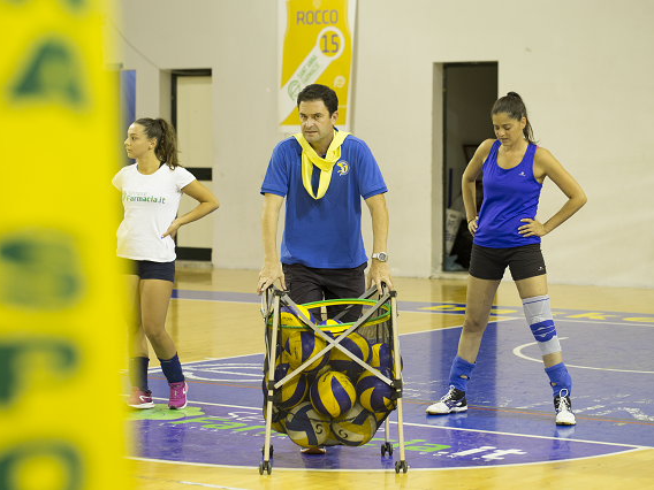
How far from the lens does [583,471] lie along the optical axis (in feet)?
28.9

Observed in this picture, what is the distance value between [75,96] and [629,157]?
2851 cm

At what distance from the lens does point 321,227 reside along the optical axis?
9539mm

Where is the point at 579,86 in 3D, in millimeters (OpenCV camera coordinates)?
(4161, -2607, 29704)

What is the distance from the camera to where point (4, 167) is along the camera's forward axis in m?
1.05

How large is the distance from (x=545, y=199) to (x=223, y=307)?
8.17 meters

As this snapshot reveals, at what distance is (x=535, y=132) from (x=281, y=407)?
2241 centimetres

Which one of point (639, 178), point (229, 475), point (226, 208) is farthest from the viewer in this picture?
point (226, 208)

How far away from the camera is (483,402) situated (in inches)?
489

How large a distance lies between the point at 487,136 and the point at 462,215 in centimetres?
207

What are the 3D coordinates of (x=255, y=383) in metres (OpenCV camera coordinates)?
(-0.55, 1.07, 13.84)

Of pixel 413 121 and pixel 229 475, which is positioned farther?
pixel 413 121

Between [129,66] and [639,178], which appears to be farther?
[129,66]

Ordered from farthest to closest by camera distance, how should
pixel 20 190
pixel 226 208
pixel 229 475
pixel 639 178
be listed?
pixel 226 208
pixel 639 178
pixel 229 475
pixel 20 190

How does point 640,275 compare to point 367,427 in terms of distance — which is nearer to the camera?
point 367,427

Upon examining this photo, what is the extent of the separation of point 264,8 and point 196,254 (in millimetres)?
5623

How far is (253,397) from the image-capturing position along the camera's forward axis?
12.7 metres

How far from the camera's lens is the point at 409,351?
16.9m

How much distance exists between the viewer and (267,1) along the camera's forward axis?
114ft

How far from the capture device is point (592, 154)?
29.6m

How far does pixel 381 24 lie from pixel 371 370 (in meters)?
24.6

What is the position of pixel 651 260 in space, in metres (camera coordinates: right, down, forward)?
(5.19, 0.25, 28.91)

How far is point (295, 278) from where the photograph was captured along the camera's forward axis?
9.62 m
